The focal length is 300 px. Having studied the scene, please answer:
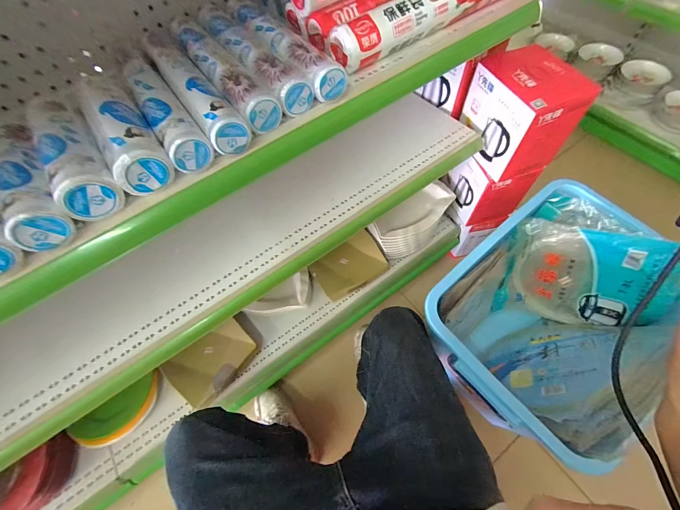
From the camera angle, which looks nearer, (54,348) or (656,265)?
(656,265)

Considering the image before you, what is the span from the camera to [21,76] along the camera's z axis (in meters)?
0.456

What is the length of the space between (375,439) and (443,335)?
0.698ft

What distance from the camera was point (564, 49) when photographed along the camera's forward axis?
4.558ft

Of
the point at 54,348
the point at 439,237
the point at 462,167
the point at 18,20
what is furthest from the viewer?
the point at 439,237

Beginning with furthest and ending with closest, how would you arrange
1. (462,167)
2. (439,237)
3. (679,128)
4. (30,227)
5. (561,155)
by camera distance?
(561,155) → (679,128) → (439,237) → (462,167) → (30,227)

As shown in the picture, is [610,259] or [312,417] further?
[312,417]

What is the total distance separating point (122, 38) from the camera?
0.499m

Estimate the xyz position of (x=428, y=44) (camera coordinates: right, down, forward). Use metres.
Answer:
(0.137, -0.325, 0.466)

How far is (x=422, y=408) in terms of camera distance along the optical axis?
460 mm

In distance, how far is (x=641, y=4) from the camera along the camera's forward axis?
1120 mm

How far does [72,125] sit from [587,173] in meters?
1.950

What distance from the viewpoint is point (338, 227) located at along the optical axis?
2.165 ft

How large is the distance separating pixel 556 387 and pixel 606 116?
143.3 centimetres

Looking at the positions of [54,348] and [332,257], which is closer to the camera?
[54,348]

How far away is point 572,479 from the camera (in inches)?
32.84

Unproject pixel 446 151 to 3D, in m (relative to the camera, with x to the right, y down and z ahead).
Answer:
(0.261, -0.254, 0.740)

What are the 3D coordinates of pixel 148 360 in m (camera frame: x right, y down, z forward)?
(-0.368, 0.202, 0.578)

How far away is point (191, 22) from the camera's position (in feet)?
1.577

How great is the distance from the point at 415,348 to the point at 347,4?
55.5cm

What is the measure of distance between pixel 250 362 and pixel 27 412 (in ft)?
1.490

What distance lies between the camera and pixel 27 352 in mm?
601

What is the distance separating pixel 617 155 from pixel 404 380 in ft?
5.342
